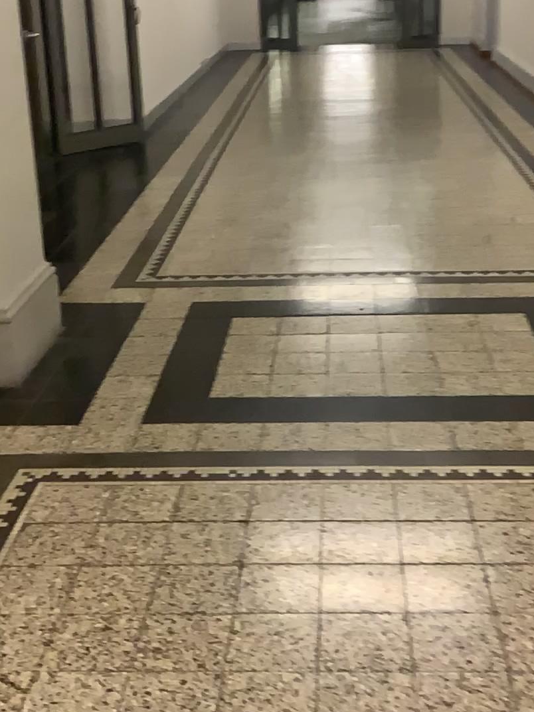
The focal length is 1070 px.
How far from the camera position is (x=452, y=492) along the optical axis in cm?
302

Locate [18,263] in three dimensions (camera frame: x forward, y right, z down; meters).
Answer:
(4.07, -0.94, -0.35)

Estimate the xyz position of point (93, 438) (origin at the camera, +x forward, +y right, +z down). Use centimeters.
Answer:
(342, -54, 25)

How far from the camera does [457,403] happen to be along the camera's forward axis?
140 inches

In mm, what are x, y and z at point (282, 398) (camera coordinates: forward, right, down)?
(3646, 55, 141)

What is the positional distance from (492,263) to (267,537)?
2444 mm

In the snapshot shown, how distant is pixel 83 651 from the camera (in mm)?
2418

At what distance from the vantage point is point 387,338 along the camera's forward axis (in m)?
4.11

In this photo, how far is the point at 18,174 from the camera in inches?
157

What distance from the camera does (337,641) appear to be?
7.91 ft

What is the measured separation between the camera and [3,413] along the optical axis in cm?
363

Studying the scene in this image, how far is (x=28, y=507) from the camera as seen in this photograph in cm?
302

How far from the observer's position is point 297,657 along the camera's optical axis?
237cm
